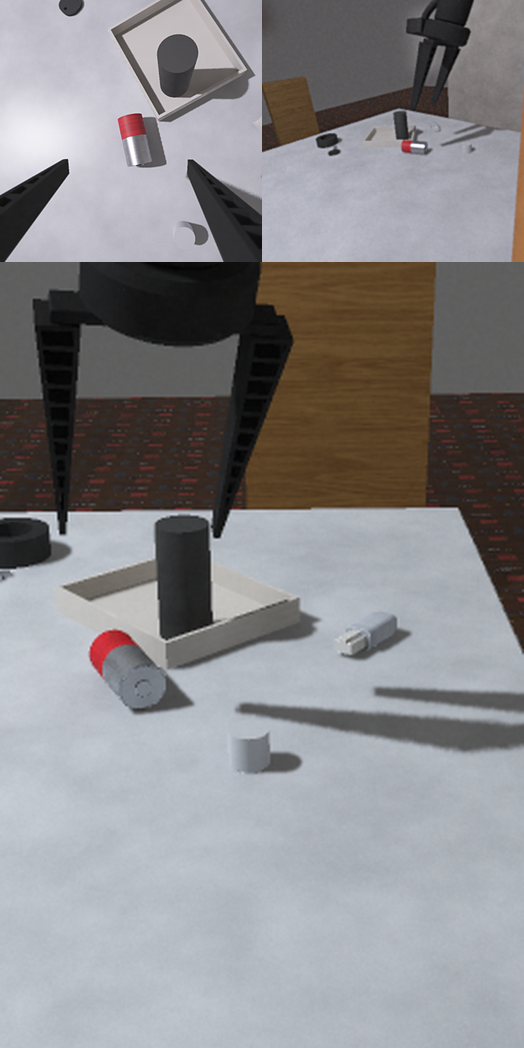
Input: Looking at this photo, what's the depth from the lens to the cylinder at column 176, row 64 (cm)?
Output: 15.4
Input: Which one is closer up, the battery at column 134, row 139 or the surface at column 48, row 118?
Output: battery at column 134, row 139
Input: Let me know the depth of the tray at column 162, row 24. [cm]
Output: 23.1
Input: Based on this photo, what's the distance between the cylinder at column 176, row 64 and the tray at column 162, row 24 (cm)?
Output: 10.4
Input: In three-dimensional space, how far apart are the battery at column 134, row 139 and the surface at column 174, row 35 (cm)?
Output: 9.7
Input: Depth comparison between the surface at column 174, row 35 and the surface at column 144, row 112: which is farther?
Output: surface at column 144, row 112
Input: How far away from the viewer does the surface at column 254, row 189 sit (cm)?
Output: 19.8
